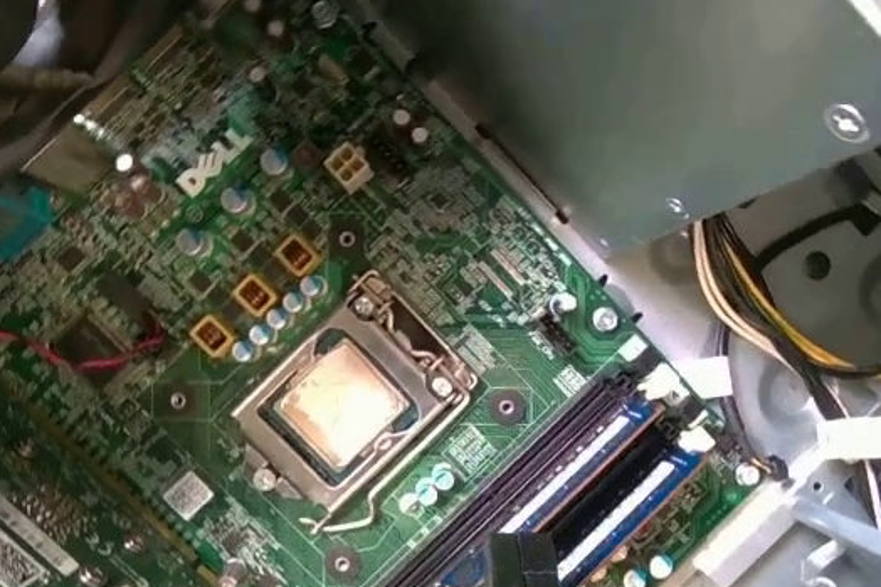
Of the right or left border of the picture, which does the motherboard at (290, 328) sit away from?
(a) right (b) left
(a)
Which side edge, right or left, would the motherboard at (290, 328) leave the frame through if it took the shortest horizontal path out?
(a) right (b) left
(b)
